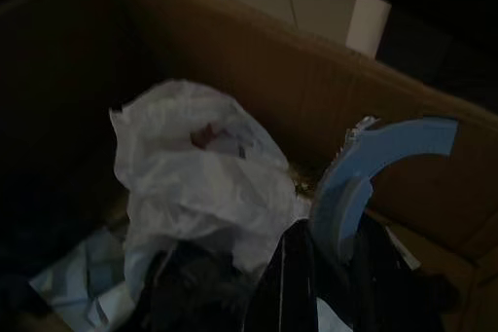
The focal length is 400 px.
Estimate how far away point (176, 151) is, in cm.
30.1
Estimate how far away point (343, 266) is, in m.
0.087
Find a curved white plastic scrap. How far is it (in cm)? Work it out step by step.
Position in the image: (344, 188)
Opposite edges: (313, 236), (426, 117)
Size in the image = √((426 - 313)² + (236 - 117)²) = 164 px
Actual size ≈ 3.5 cm
Depth = focal length · actual size / size in the image = 400 · 3.5 / 164 = 8.5 cm
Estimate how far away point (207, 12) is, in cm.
32.9
